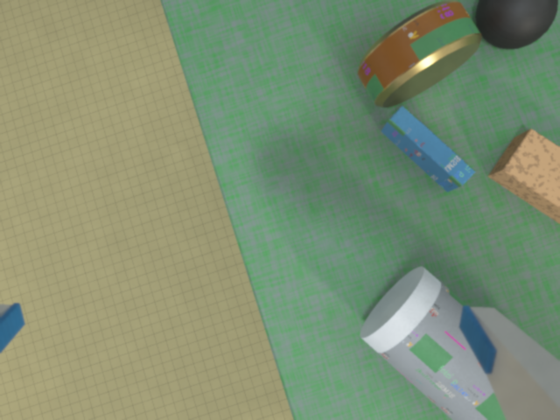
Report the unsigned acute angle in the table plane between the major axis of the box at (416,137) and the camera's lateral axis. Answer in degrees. About 44°
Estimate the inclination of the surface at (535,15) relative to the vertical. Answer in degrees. About 54°
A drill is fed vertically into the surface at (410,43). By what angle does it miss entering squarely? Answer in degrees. About 21°
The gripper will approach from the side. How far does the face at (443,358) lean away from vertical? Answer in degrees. About 78°
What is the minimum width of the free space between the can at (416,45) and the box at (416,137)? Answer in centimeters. About 0.7 cm
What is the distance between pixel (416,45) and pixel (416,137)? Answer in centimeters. About 6.9 cm
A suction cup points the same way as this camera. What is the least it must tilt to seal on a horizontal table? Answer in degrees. About 6°
